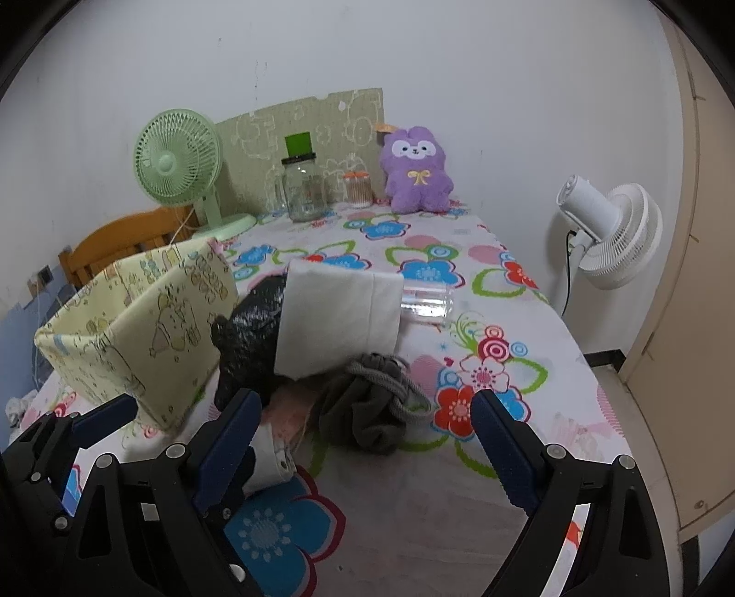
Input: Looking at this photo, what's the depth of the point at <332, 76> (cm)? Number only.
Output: 47.9
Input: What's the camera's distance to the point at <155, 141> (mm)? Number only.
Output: 359
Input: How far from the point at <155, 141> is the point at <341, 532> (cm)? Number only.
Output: 65.0
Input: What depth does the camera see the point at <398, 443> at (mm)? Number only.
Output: 159
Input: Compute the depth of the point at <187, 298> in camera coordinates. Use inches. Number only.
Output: 7.5
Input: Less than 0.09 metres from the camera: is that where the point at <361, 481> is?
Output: no
